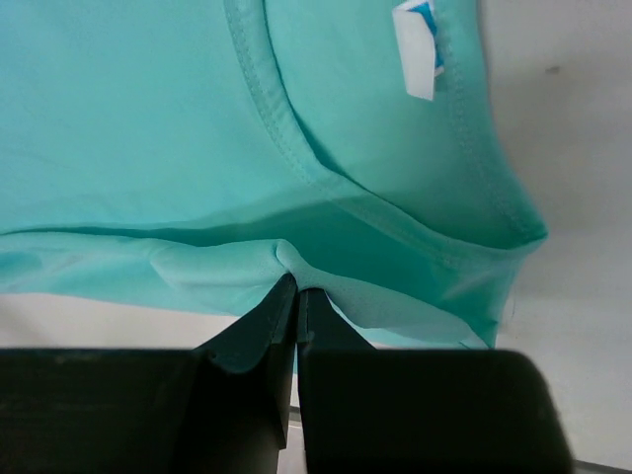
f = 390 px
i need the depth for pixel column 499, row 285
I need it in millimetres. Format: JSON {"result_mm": 191}
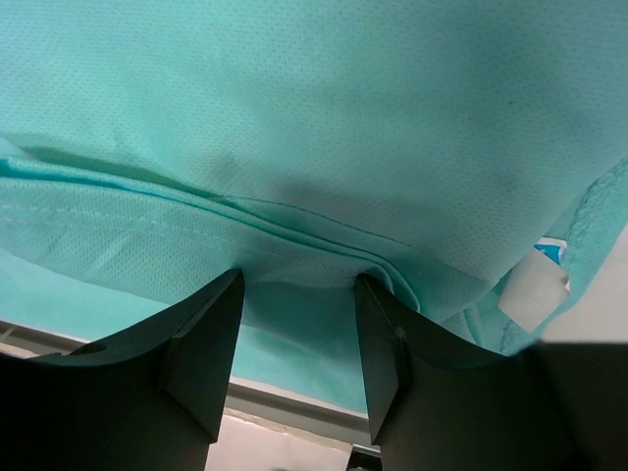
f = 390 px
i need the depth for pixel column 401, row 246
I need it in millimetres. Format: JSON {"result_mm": 133}
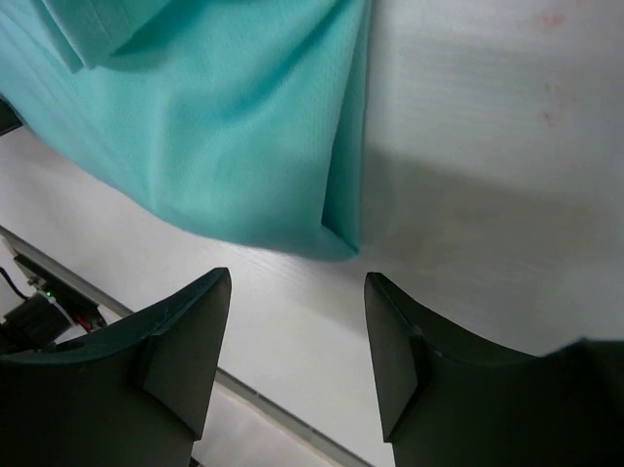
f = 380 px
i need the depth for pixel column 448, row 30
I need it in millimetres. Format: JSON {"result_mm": 96}
